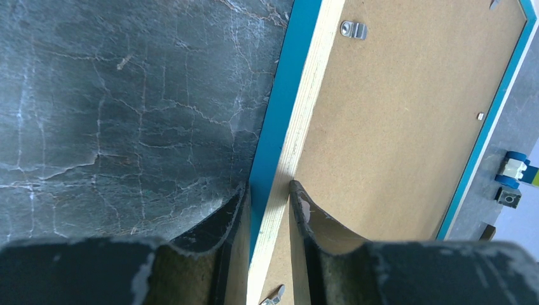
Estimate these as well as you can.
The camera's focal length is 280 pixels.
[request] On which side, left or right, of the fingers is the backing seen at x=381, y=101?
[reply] right
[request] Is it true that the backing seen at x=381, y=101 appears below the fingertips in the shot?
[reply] no
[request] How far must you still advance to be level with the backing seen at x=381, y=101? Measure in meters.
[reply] 0.070
